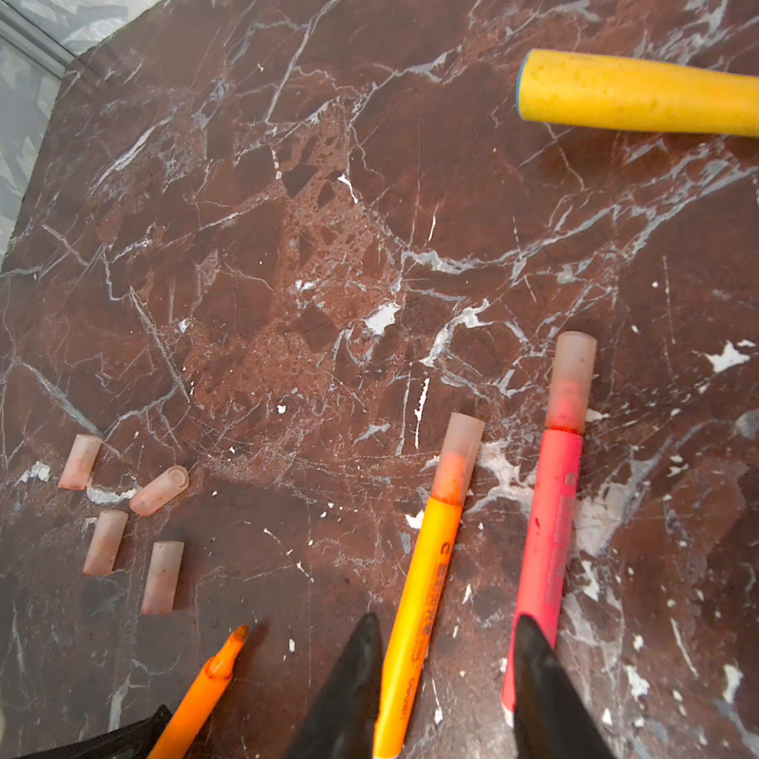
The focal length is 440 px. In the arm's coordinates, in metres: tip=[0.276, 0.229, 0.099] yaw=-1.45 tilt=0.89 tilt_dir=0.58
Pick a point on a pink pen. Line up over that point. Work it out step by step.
Pink pen: at (546, 554)
Going straight down, the gripper lands at: (537, 591)
Gap right in the image ≈ 0.005 m
Gap up in the image ≈ 0.013 m
Image right, in the arm's axes = (cos(yaw), sin(yaw)) = (cos(-1.45), sin(-1.45)) = (0.121, -0.993)
Image up, in the arm's axes = (-sin(yaw), cos(yaw)) = (0.993, 0.121)
Move = gap right × image right + gap up × image up = 0.005 × (0.121, -0.993) + 0.013 × (0.993, 0.121) = (0.014, -0.003) m
Target = tip + move = (0.276, 0.229) + (0.014, -0.003) = (0.290, 0.226) m
Length of the move = √(0.014² + (-0.003)²) = 0.014 m
Lined up before the move (within 0.02 m)? 0.014 < 0.02, so yes
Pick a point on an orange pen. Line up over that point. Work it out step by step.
Orange pen: at (433, 551)
Going straight down, the gripper lands at: (537, 591)
Gap right in the image ≈ -0.043 m
Gap up in the image ≈ 0.012 m
Image right, in the arm's axes = (cos(yaw), sin(yaw)) = (cos(-1.45), sin(-1.45)) = (0.121, -0.993)
Image up, in the arm's axes = (-sin(yaw), cos(yaw)) = (0.993, 0.121)
Move = gap right × image right + gap up × image up = -0.043 × (0.121, -0.993) + 0.012 × (0.993, 0.121) = (0.007, 0.044) m
Target = tip + move = (0.276, 0.229) + (0.007, 0.044) = (0.283, 0.273) m
Length of the move = √(0.007² + 0.044²) = 0.045 m
Lined up before the move (within 0.02 m)? 0.045 ≥ 0.02, so no
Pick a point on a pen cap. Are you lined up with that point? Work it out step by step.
Pen cap: at (577, 347)
Going straight down, the gripper lands at: (537, 591)
Gap right in the image ≈ 0.022 m
Gap up in the image ≈ 0.085 m
Image right, in the arm's axes = (cos(yaw), sin(yaw)) = (cos(-1.45), sin(-1.45)) = (0.121, -0.993)
Image up, in the arm's axes = (-sin(yaw), cos(yaw)) = (0.993, 0.121)
Move = gap right × image right + gap up × image up = 0.022 × (0.121, -0.993) + 0.085 × (0.993, 0.121) = (0.087, -0.012) m
Target = tip + move = (0.276, 0.229) + (0.087, -0.012) = (0.363, 0.217) m
Length of the move = √(0.087² + (-0.012)²) = 0.088 m
Lined up (within 0.02 m)? 0.088 ≥ 0.02, so no
